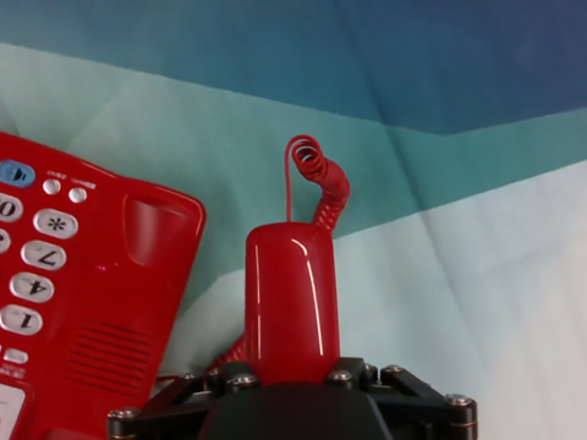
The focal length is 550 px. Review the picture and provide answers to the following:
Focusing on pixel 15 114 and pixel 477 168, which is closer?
pixel 15 114

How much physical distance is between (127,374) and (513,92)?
0.960 feet

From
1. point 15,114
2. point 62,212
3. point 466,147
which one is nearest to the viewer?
point 62,212

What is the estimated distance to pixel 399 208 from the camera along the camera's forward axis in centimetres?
35.8

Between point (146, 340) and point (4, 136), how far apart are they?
0.454 ft

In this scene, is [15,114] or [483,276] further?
[483,276]

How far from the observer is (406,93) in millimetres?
353

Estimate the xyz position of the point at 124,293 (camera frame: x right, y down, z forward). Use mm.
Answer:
(-95, 42, 311)

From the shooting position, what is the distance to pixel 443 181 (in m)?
0.359

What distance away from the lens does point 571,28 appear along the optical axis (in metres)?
0.358

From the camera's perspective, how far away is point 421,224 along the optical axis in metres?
0.360

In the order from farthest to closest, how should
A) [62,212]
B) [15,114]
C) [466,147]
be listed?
[466,147] > [15,114] > [62,212]

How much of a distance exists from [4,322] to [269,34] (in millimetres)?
224

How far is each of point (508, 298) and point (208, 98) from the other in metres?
0.235

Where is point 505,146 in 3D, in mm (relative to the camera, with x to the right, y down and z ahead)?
(138, -48, 361)

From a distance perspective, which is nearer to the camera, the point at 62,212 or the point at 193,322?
the point at 62,212

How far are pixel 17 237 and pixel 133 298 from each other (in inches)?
2.75

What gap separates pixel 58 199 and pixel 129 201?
37 mm

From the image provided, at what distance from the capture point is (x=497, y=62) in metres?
0.356

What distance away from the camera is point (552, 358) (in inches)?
14.75

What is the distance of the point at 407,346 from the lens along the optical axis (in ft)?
1.198

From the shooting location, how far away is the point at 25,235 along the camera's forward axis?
303mm

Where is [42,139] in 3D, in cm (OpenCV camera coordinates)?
(-15.1, -4.8, 33.4)
